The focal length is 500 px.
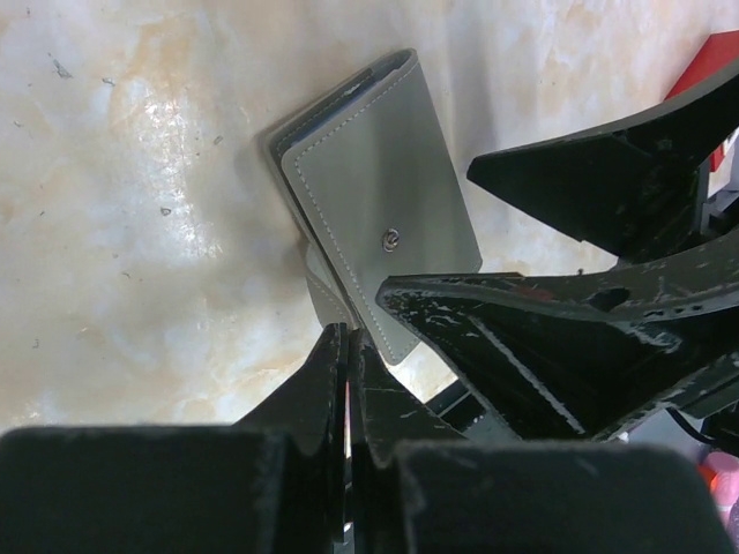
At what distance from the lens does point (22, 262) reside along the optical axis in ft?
0.42

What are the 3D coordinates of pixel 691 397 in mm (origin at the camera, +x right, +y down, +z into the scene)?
(75, 28, 118)

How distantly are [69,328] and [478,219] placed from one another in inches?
7.56

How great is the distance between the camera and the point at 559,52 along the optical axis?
277 millimetres

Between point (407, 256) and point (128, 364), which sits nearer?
point (128, 364)

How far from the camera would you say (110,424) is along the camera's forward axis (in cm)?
16.0

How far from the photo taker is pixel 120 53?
13.5cm

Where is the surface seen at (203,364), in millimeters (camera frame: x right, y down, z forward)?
(-58, 31, 173)

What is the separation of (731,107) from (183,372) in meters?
0.21

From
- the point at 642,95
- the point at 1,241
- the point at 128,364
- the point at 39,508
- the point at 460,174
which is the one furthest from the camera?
the point at 642,95

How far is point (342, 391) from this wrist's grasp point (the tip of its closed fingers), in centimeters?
5.4

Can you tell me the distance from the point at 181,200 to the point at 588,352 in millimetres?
129

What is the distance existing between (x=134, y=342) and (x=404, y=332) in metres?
0.11

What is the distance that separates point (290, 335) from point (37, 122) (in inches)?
4.30

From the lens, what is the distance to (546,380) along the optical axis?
5.86 inches

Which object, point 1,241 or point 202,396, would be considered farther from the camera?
point 202,396

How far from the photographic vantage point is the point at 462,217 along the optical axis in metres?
0.22

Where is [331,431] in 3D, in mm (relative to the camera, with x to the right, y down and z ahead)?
(-6, 23, 74)

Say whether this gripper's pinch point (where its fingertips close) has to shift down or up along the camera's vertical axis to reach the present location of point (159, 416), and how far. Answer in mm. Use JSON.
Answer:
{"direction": "down", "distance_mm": 28}

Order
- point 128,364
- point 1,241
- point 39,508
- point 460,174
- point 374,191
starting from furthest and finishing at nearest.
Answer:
point 460,174 → point 374,191 → point 128,364 → point 1,241 → point 39,508

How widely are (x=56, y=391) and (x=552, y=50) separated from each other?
0.914 ft

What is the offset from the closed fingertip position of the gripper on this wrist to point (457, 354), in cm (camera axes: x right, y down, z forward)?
(3.7, 0.7, 2.1)

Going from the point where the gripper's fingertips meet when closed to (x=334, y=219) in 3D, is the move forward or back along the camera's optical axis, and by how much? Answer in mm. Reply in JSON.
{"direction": "forward", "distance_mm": 24}

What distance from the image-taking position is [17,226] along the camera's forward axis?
12.7cm

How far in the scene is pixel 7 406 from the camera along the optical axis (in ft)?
0.44

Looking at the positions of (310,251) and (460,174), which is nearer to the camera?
(310,251)

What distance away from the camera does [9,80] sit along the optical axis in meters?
0.12
